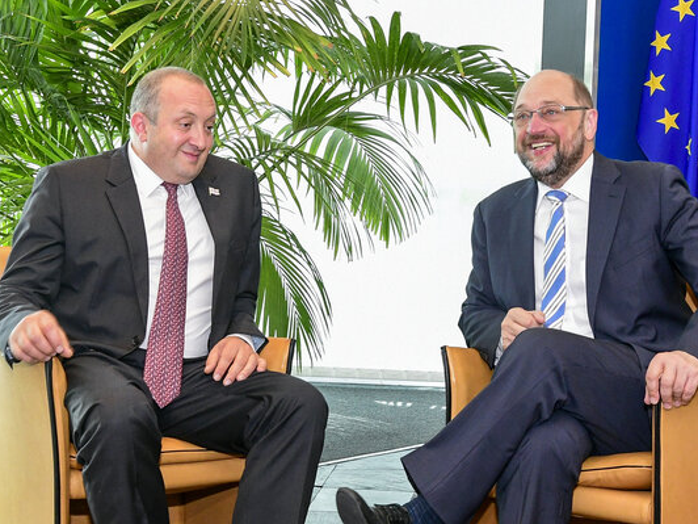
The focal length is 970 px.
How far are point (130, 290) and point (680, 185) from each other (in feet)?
4.26

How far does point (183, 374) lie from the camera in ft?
7.48

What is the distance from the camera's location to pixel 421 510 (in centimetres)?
206

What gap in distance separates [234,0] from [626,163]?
40.6 inches

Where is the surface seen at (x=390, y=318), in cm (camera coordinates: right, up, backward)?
(22, -31, -527)

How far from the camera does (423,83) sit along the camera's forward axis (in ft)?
9.79

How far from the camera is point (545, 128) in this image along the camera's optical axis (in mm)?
2338

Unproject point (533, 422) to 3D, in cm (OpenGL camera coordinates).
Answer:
(38, -33, -200)

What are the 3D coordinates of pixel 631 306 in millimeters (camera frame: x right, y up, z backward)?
(646, -102, -2205)

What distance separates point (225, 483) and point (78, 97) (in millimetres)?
1346

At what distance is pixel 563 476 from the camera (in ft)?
6.27

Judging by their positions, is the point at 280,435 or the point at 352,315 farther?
the point at 352,315

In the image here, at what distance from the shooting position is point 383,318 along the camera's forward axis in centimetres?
527

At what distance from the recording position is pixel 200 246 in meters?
2.35

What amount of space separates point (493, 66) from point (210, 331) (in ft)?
4.14

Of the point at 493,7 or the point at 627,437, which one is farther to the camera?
the point at 493,7

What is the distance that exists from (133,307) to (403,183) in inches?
56.6

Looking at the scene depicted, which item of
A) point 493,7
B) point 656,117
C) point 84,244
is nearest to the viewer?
point 84,244

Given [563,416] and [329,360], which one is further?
[329,360]

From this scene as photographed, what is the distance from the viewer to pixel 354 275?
525 cm

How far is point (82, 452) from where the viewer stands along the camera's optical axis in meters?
1.95

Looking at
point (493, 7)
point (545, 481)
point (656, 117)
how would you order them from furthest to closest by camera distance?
point (493, 7) → point (656, 117) → point (545, 481)

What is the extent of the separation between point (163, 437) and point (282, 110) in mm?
1471
